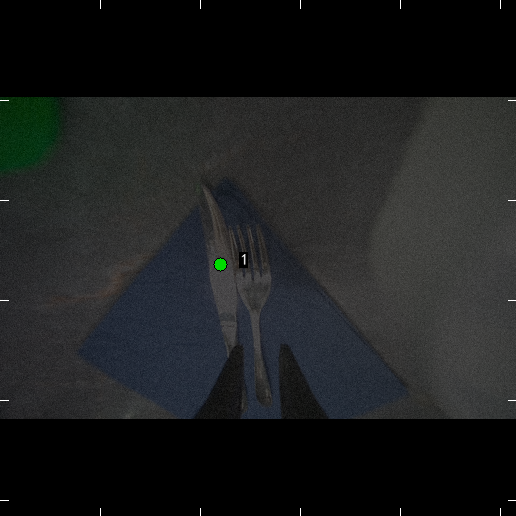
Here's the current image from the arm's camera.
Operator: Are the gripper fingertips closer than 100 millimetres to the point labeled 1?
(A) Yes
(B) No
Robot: (A)
